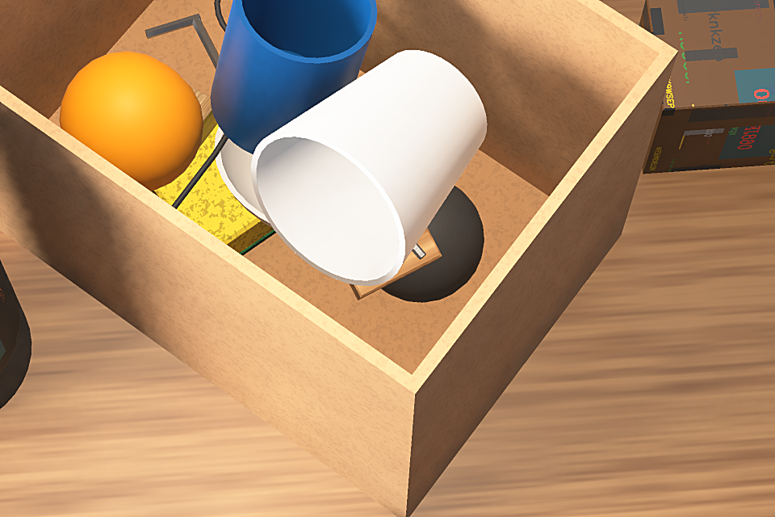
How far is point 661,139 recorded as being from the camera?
1.102 metres

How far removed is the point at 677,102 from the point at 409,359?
195 mm

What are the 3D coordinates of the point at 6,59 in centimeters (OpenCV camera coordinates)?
(-19.5, -10.2, 105.9)

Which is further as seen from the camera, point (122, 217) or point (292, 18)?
point (292, 18)

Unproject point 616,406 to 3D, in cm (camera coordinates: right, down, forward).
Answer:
(12.1, 7.8, 109.6)

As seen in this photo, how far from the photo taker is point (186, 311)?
3.300 feet

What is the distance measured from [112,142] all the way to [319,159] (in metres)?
0.117

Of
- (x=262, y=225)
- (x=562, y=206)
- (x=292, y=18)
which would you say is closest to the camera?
(x=562, y=206)

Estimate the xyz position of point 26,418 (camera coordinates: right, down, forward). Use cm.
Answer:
(-19.0, 8.4, 109.0)

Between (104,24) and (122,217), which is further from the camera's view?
(104,24)

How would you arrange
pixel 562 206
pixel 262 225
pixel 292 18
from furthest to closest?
1. pixel 262 225
2. pixel 292 18
3. pixel 562 206

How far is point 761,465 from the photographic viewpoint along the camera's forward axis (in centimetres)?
108.5

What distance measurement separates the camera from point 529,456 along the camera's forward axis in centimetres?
108.6

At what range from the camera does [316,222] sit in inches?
37.95

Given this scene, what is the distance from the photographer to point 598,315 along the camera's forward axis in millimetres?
1115

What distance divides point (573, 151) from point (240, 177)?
0.172 meters

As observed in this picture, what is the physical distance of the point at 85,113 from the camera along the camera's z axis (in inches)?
40.31

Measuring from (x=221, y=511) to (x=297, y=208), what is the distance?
0.643ft

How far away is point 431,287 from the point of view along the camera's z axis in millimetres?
1070

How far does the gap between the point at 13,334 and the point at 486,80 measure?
0.275 metres

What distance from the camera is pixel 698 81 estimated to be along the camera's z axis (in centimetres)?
107.4

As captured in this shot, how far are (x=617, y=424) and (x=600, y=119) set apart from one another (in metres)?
0.174
